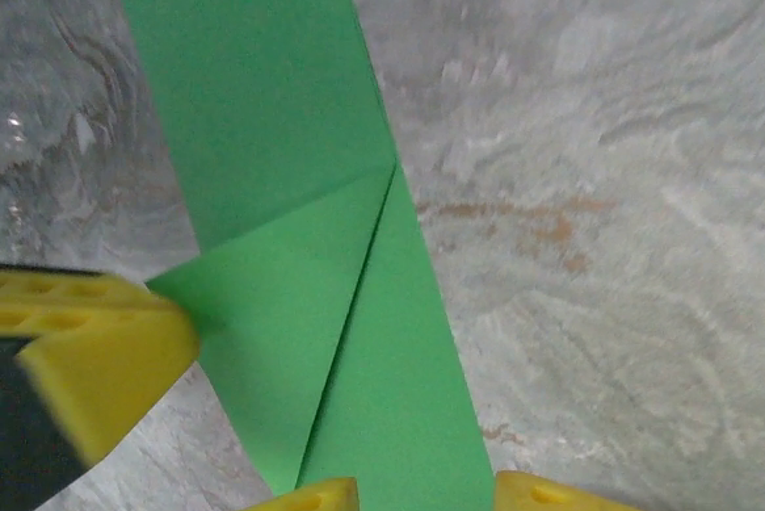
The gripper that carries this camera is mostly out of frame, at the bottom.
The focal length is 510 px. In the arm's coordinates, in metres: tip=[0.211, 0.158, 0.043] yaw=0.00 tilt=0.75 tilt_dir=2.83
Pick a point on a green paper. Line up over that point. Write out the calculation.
Green paper: at (310, 294)
Spot straight below the gripper: (515, 438)
Gap right in the image ≈ -0.064 m
Gap up in the image ≈ 0.026 m
Image right, in the arm's axes = (cos(yaw), sin(yaw)) = (cos(0.00), sin(0.00)) = (1.000, 0.000)
Image up, in the arm's axes = (-sin(yaw), cos(yaw)) = (0.000, 1.000)
Move = gap right * image right + gap up * image up = -0.064 * (1.000, 0.000) + 0.026 * (0.000, 1.000) = (-0.064, 0.026) m
Goal = tip + move = (0.211, 0.158) + (-0.064, 0.026) = (0.147, 0.184) m
Distance to move = sqrt((-0.064)^2 + 0.026^2) = 0.069 m
Lined up to begin with (within 0.02 m)? 0.069 >= 0.02, so no
